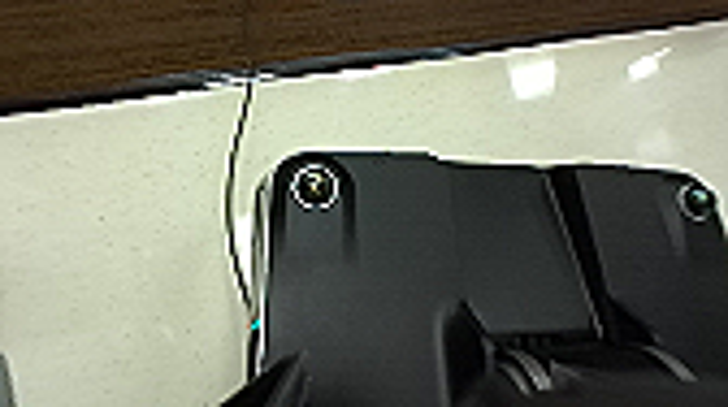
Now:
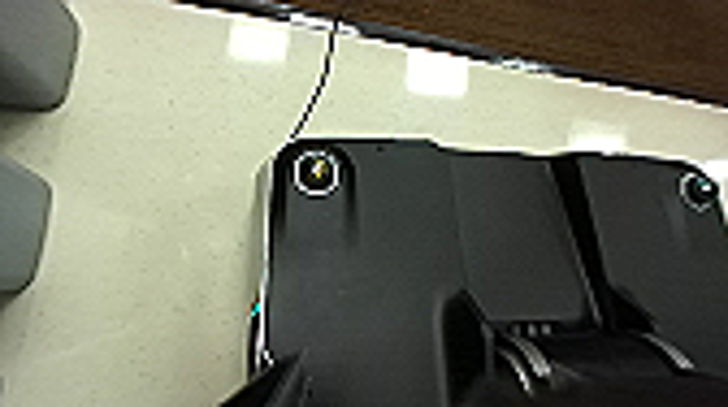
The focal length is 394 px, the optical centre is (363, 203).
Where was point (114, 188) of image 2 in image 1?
[70, 325]
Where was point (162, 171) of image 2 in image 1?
[114, 289]
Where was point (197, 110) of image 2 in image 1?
[129, 213]
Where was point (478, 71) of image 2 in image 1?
[403, 73]
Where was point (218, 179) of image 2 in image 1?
[177, 277]
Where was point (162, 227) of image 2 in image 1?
[135, 347]
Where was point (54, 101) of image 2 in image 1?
out of view
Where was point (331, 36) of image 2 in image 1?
[244, 88]
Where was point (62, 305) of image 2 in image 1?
out of view
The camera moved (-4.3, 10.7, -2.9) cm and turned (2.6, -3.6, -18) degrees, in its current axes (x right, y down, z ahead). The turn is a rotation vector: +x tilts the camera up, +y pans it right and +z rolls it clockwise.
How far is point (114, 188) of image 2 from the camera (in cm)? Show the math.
Match in image 1: (70, 325)
Lens distortion: small
Without the rotation = (70, 325) rotated by (-2.6, 3.6, 18) degrees = (79, 249)
Disparity in y = 249 − 188 = 61 px
Pixels from centre = 249 − 203 = 46 px
Depth = (focal length × move down − pixels from centre × move ahead) ÷ disparity = (394 × 10.7 − 46 × (-2.9)) ÷ 61 = (4215.8 − (-133.4)) ÷ 61 = 4349.2 ÷ 61 = 71.3 cm
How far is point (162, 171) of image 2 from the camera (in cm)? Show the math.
Match in image 1: (114, 289)
Lens distortion: small
Without the rotation = (114, 289) rotated by (-2.6, 3.6, 18) degrees = (129, 229)
Disparity in y = 229 − 171 = 58 px
Pixels from centre = 229 − 203 = 26 px
Depth = (focal length × move down − pixels from centre × move ahead) ÷ disparity = (394 × 10.7 − 26 × (-2.9)) ÷ 58 = (4215.8 − (-75.4)) ÷ 58 = 4291.2 ÷ 58 = 74.0 cm
